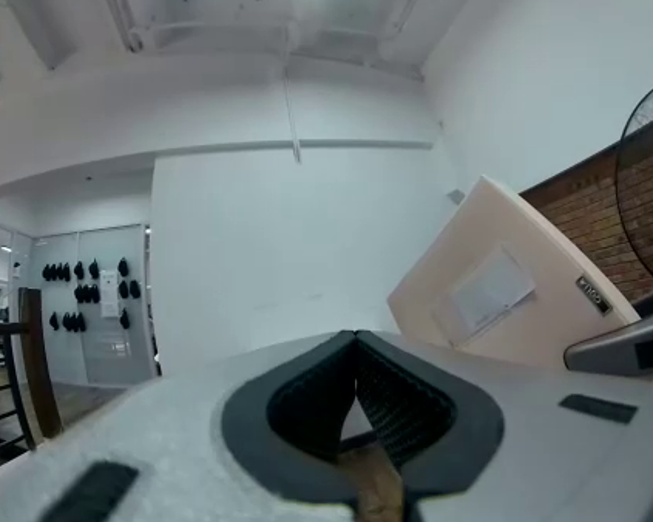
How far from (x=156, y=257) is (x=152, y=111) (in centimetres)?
115.9

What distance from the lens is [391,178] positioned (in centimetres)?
172.6

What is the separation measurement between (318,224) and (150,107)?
1.674 meters

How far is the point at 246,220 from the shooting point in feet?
4.847

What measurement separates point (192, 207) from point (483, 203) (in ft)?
5.355

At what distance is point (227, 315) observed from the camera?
1.381 metres

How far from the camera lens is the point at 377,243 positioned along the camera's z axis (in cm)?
161.9

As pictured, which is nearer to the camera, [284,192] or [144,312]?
[284,192]

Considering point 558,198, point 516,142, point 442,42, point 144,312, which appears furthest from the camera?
point 144,312

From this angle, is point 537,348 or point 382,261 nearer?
point 537,348

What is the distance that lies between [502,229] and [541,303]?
0.267 ft

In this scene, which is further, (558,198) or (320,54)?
(320,54)

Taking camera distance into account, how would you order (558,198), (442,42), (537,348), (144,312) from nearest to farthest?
(537,348) → (558,198) → (442,42) → (144,312)

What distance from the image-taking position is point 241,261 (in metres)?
1.439

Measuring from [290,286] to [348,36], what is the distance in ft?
7.811

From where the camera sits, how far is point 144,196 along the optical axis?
103.60 inches

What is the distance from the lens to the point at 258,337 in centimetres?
139.7

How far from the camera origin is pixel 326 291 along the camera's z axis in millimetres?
1508

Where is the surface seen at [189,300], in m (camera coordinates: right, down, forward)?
(-0.829, 0.258, 1.348)

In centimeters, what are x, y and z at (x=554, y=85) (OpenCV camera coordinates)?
(146.8, -106.8, 80.5)

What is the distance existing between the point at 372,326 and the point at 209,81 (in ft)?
7.599

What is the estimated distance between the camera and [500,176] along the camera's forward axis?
1.396m

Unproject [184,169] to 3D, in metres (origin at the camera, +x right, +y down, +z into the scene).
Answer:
(-1.014, -0.604, 1.439)
